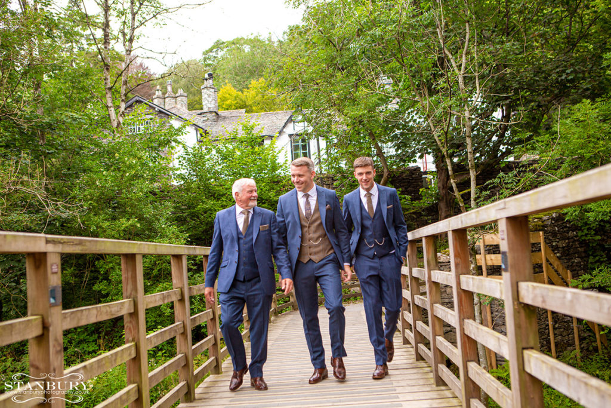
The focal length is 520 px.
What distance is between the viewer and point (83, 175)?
13.6m

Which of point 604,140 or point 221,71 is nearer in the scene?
point 604,140

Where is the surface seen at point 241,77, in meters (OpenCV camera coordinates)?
(-5.01, -9.97, 41.09)

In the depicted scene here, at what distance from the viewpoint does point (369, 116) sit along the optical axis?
1313cm

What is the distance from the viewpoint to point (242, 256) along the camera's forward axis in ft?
13.5

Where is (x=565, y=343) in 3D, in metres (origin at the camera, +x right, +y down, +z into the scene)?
(6.07, 3.25, 12.19)

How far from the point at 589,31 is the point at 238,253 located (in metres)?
13.3

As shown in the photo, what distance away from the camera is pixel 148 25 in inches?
725

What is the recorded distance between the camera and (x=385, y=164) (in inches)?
612

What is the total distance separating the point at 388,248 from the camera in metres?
4.30

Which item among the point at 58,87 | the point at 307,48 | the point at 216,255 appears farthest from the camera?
the point at 58,87

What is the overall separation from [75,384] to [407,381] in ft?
8.50

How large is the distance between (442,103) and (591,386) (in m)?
9.46

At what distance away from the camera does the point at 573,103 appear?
12.5 m

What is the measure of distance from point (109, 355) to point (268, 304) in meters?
1.77

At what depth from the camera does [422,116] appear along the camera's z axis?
536 inches

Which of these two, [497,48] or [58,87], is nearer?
[497,48]

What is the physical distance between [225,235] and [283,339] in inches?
127

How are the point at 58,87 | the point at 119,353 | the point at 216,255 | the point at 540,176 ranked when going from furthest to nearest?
the point at 58,87 > the point at 540,176 > the point at 216,255 > the point at 119,353

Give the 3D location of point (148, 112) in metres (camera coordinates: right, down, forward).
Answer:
(-5.23, -3.05, 17.33)

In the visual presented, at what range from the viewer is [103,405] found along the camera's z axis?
2396mm

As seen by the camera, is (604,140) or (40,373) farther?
(604,140)

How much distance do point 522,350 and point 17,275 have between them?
13.6 metres
